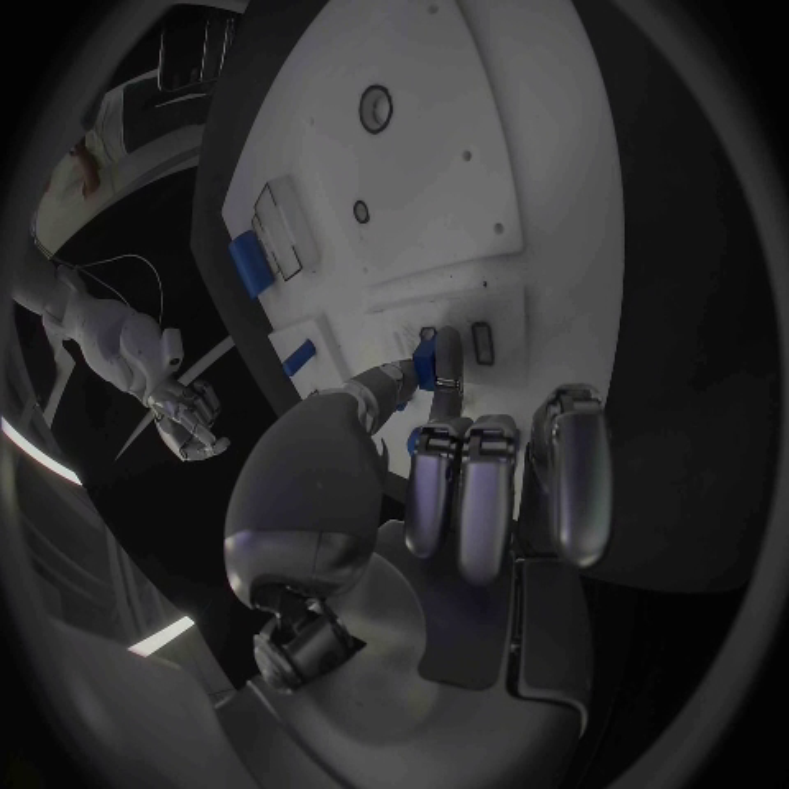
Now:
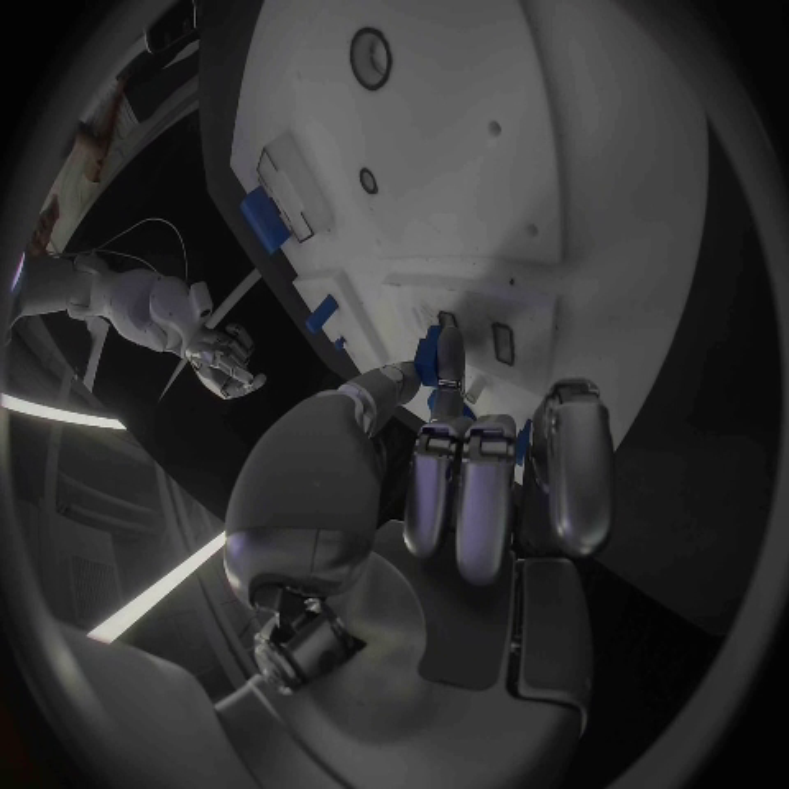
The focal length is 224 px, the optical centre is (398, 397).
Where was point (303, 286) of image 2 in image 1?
[279, 337]
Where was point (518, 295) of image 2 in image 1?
[492, 292]
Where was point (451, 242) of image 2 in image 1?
[433, 255]
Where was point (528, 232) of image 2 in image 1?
[496, 230]
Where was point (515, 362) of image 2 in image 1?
[494, 361]
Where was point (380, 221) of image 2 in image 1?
[369, 248]
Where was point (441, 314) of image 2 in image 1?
[423, 331]
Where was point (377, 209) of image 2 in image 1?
[367, 238]
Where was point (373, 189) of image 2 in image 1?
[365, 219]
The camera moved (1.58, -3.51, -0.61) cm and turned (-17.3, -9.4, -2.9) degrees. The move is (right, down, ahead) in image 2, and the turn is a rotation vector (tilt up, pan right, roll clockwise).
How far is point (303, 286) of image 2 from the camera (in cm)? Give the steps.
Match in image 1: (279, 337)
Lens distortion: too large to triangulate
Depth by eye ≈ 26.6 cm
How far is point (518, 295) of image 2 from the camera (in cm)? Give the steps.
Match in image 1: (492, 292)
Lens distortion: too large to triangulate
Depth by eye ≈ 8.9 cm
